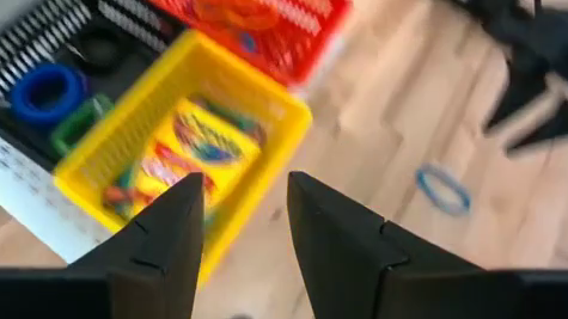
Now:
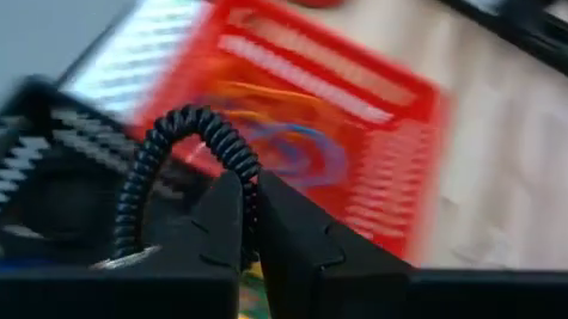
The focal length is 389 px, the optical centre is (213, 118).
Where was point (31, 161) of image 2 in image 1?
[85, 18]
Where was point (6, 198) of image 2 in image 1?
[68, 36]
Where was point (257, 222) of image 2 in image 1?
on the gripper
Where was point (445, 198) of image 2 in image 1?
[397, 132]
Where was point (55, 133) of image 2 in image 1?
[99, 2]
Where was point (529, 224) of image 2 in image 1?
[469, 162]
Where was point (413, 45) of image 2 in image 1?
[390, 17]
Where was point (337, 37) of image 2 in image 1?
out of view
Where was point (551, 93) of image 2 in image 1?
hidden
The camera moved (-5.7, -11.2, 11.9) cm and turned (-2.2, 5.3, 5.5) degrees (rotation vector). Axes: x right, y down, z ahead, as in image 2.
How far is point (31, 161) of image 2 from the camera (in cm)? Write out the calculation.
In image 1: (85, 18)
Lens distortion: small
With the camera's turn undone = (85, 18) rotated by (2.2, -5.3, -5.5) degrees = (32, 13)
Shift in y = 13 − 161 = -148 px
Pixels from centre = 13 − 118 = -105 px
Depth = (focal length × move down − pixels from centre × move ahead) / shift = (389 × (-11.2) − (-105) × 11.9) / (-148) = (-4356.8 − (-1249.5)) / (-148) = -3107.3 / (-148) = 21.0 cm
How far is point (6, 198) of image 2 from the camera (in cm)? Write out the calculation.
In image 1: (68, 36)
Lens distortion: small
With the camera's turn undone = (68, 36) rotated by (2.2, -5.3, -5.5) degrees = (16, 33)
Shift in y = 33 − 198 = -165 px
Pixels from centre = 33 − 118 = -85 px
Depth = (focal length × move down − pixels from centre × move ahead) / shift = (389 × (-11.2) − (-85) × 11.9) / (-165) = (-4356.8 − (-1011.5)) / (-165) = -3345.3 / (-165) = 20.3 cm
